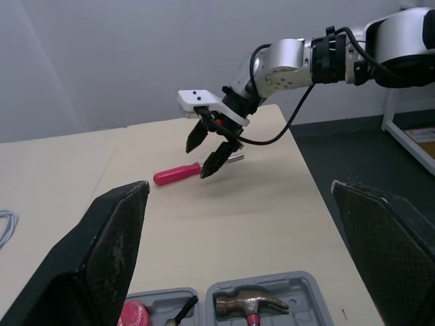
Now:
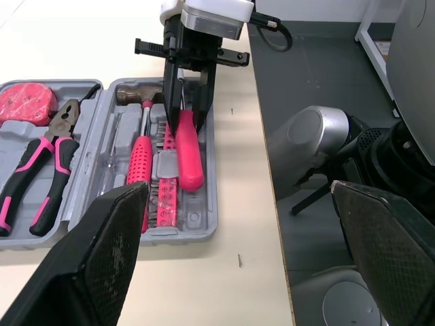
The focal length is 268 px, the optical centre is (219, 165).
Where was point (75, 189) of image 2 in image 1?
out of view
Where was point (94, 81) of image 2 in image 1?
[187, 291]
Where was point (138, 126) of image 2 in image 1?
out of view
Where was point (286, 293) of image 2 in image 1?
out of view
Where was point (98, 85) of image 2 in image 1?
[195, 298]
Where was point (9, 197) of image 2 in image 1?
out of view
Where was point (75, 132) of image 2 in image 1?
out of view
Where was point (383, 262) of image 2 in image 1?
on the gripper
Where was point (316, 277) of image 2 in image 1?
out of view
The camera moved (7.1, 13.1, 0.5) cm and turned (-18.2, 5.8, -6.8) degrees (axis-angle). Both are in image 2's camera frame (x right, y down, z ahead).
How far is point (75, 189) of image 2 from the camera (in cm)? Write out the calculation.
Match in image 1: out of view, so can't triangulate
Depth ~ 22.6 cm
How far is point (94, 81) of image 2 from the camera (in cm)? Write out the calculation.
Match in image 1: (187, 291)
Lens distortion: small
Corrected for the turn = (187, 291) rotated by (18.2, -5.8, 6.8) degrees = (154, 194)
Shift in y = 194 - 81 = 113 px
Pixels from centre = 194 - 165 = 29 px
Depth = (focal length * move down - pixels from centre * move ahead) / shift = (268 * 13.1 - 29 * 0.5) / 113 = (3510.8 - 14.5) / 113 = 3496.3 / 113 = 30.9 cm
